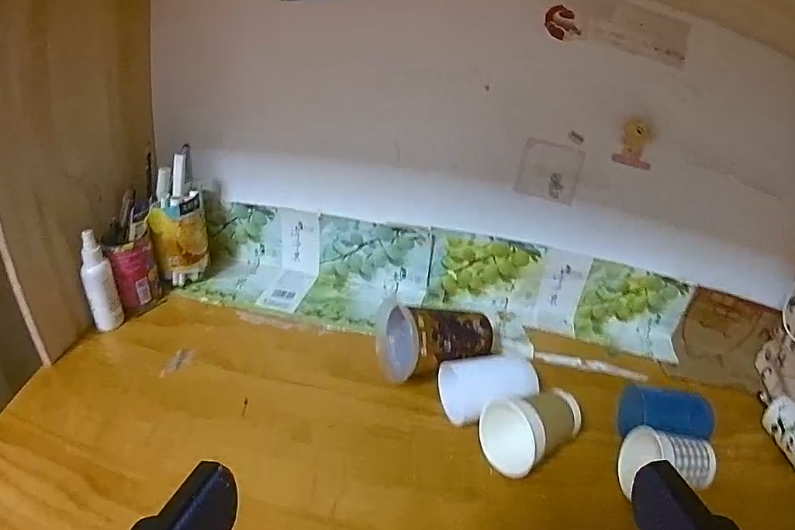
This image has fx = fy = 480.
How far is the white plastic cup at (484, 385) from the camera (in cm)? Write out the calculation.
Real size ≈ 10.0 cm
Endpoints: (440, 397), (536, 373)
Apparent size = √((536 - 440)² + (397 - 373)²) = 99 px
Distance from the camera = focal length × real size / apparent size = 480 × 10.0 / 99 = 48.5 cm
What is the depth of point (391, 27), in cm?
45.4
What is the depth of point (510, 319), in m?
0.631
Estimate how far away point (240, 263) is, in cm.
66.3
